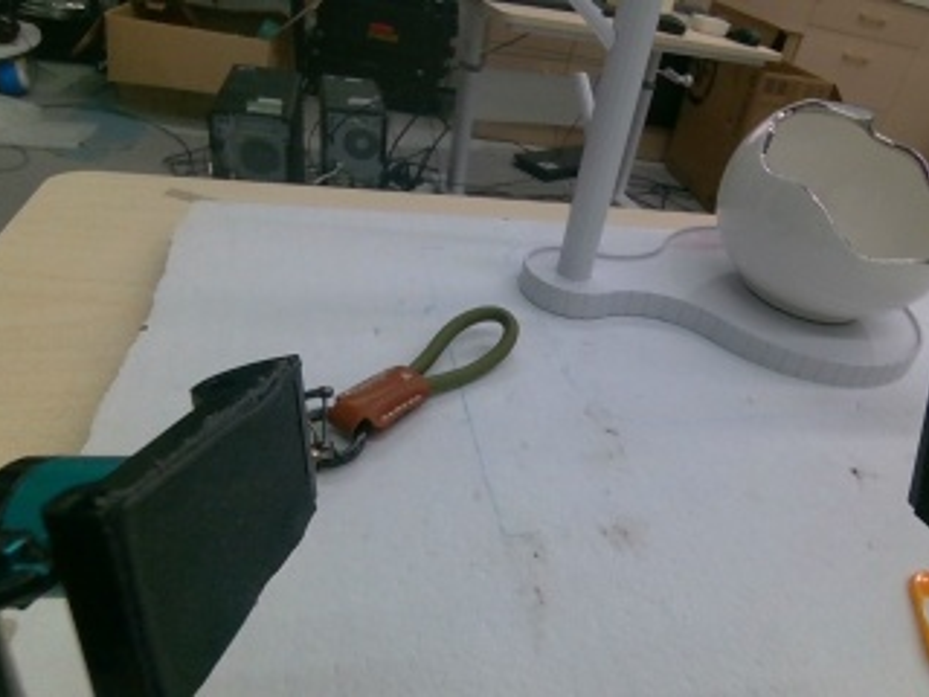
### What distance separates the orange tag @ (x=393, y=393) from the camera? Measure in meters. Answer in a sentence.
The camera's distance to the orange tag @ (x=393, y=393) comes out to 0.250 meters.

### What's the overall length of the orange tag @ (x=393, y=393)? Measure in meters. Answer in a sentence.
At full length, the orange tag @ (x=393, y=393) measures close to 0.042 meters.

